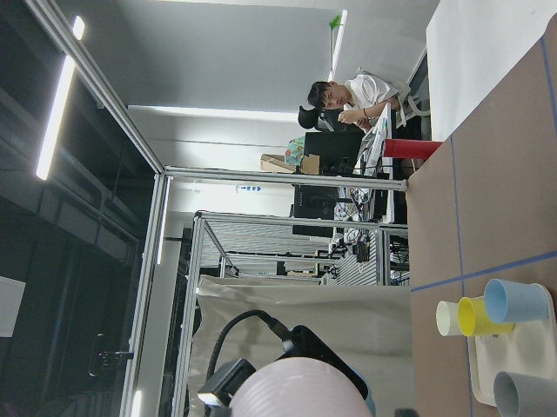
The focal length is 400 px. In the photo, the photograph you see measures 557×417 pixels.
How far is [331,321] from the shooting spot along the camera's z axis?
1.940 m

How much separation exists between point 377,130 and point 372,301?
3.336ft

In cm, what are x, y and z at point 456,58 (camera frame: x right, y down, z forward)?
(59.7, -50.3, 135.7)

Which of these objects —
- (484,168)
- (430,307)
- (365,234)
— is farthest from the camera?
(365,234)

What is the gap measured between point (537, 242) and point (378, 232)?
1.348 metres

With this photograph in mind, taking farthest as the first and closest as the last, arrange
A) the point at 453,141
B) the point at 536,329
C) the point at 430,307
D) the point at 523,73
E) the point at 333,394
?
1. the point at 430,307
2. the point at 453,141
3. the point at 523,73
4. the point at 536,329
5. the point at 333,394

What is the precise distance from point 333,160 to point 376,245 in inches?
22.83

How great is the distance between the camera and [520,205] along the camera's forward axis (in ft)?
2.580

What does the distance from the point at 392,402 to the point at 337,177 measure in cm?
109.4

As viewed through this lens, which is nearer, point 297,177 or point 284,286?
point 297,177

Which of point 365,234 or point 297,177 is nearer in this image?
point 297,177

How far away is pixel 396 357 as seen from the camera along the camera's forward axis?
75.15 inches

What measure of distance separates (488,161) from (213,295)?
1408 mm

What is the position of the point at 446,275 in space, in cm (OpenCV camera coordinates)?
(46.0, 18.9, 110.6)

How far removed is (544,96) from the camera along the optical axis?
72.9 cm

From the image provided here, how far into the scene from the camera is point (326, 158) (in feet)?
7.715

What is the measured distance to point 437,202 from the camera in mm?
1205

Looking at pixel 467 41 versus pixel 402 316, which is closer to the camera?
pixel 467 41

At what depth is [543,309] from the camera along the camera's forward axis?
0.668 m

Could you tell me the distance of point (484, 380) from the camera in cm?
87.4

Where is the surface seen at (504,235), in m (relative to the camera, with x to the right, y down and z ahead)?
(0.468, 0.060, 0.837)

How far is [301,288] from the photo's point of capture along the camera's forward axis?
1.950 meters

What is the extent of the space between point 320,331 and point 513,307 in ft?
4.433
